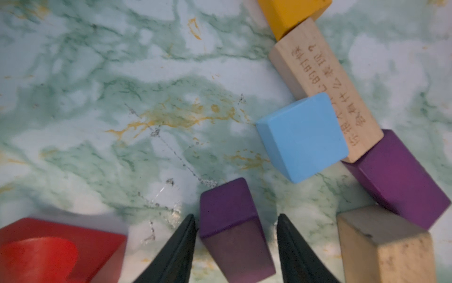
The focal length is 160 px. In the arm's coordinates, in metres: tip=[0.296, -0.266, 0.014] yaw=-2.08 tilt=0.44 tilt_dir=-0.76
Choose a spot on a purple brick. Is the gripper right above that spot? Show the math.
Purple brick: at (227, 208)
Going straight down, the gripper lands at: (233, 222)
Error right in the picture ≈ -0.004 m
Error up in the picture ≈ 0.013 m
Picture right, in the arm's axes = (cos(yaw), sin(yaw)) = (cos(-2.08), sin(-2.08)) = (-0.487, -0.873)
Picture up, in the arm's axes = (-sin(yaw), cos(yaw)) = (0.873, -0.487)
Move = error right * picture right + error up * picture up = -0.004 * (-0.487, -0.873) + 0.013 * (0.873, -0.487) = (0.013, -0.003) m
Target = tip + move = (0.296, -0.266) + (0.013, -0.003) = (0.309, -0.269) m
Distance to move = sqrt(0.013^2 + (-0.003)^2) = 0.013 m
Lined up (within 0.02 m)? 0.013 < 0.02, so yes
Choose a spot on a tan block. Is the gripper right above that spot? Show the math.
Tan block: at (381, 245)
Going straight down, the gripper lands at: (233, 222)
Error right in the picture ≈ 0.071 m
Error up in the picture ≈ -0.002 m
Picture right, in the arm's axes = (cos(yaw), sin(yaw)) = (cos(-2.08), sin(-2.08)) = (-0.487, -0.873)
Picture up, in the arm's axes = (-sin(yaw), cos(yaw)) = (0.873, -0.487)
Move = error right * picture right + error up * picture up = 0.071 * (-0.487, -0.873) + (-0.002) * (0.873, -0.487) = (-0.036, -0.061) m
Target = tip + move = (0.296, -0.266) + (-0.036, -0.061) = (0.260, -0.327) m
Distance to move = sqrt((-0.036)^2 + (-0.061)^2) = 0.071 m
Lined up (within 0.02 m)? 0.071 >= 0.02, so no
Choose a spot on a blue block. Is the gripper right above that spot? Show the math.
Blue block: at (303, 137)
Going straight down, the gripper lands at: (233, 222)
Error right in the picture ≈ 0.034 m
Error up in the picture ≈ 0.049 m
Picture right, in the arm's axes = (cos(yaw), sin(yaw)) = (cos(-2.08), sin(-2.08)) = (-0.487, -0.873)
Picture up, in the arm's axes = (-sin(yaw), cos(yaw)) = (0.873, -0.487)
Move = error right * picture right + error up * picture up = 0.034 * (-0.487, -0.873) + 0.049 * (0.873, -0.487) = (0.026, -0.054) m
Target = tip + move = (0.296, -0.266) + (0.026, -0.054) = (0.322, -0.320) m
Distance to move = sqrt(0.026^2 + (-0.054)^2) = 0.060 m
Lined up (within 0.02 m)? 0.060 >= 0.02, so no
